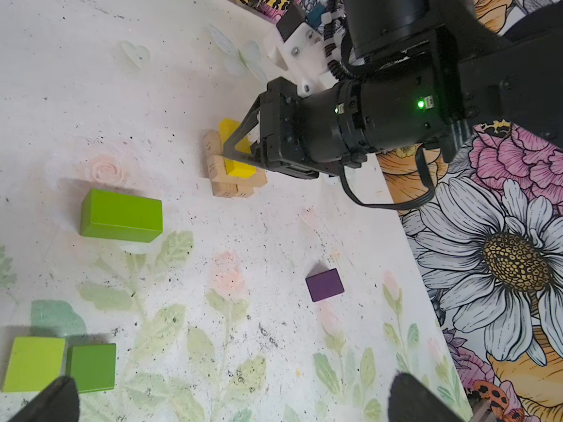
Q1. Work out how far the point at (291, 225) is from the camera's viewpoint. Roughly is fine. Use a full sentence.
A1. The point at (291, 225) sits 444 mm from the camera.

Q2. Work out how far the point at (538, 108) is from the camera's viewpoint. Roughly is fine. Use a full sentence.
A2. The point at (538, 108) sits 194 mm from the camera.

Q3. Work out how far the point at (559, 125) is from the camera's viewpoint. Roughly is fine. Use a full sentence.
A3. The point at (559, 125) sits 198 mm from the camera.

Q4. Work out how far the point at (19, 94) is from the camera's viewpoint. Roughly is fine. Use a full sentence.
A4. The point at (19, 94) sits 250 mm from the camera.

